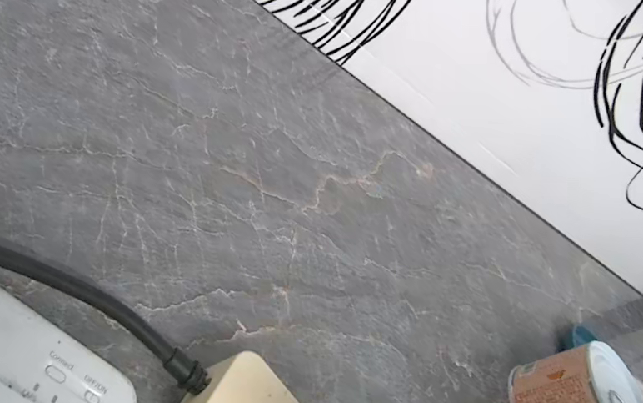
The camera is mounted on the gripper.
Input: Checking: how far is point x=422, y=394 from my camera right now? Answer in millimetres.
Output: 369 mm
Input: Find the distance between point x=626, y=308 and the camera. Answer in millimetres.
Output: 732 mm
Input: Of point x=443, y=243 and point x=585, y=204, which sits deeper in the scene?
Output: point x=585, y=204
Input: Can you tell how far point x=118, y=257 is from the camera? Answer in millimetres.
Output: 250 mm
